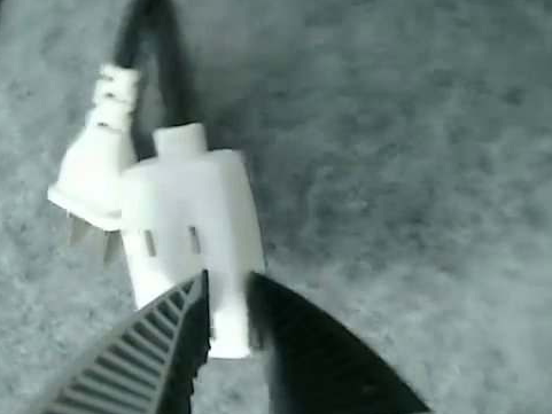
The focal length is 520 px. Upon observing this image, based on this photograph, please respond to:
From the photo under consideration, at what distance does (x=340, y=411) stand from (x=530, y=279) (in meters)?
0.070

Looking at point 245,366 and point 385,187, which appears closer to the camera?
point 385,187

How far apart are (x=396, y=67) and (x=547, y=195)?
1.86 inches

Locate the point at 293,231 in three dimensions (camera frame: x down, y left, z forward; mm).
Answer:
(7, -5, 143)

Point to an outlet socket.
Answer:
[189, 217]

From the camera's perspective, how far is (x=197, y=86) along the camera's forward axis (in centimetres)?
13.8

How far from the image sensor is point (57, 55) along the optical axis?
14.2 centimetres

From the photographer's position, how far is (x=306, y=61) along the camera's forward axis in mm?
129

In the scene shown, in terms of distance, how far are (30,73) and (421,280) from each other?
0.123 m

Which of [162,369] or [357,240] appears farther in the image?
[357,240]

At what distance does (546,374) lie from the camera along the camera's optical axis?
5.41 inches

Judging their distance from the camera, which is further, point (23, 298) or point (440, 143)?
point (23, 298)

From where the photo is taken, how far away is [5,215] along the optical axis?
0.164 m

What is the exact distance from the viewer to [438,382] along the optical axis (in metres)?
0.145

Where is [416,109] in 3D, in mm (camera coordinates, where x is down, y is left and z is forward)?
(-24, -34, 127)

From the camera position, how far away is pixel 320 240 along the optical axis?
14.1 centimetres

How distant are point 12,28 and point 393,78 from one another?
0.105 meters

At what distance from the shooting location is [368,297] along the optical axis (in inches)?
5.62
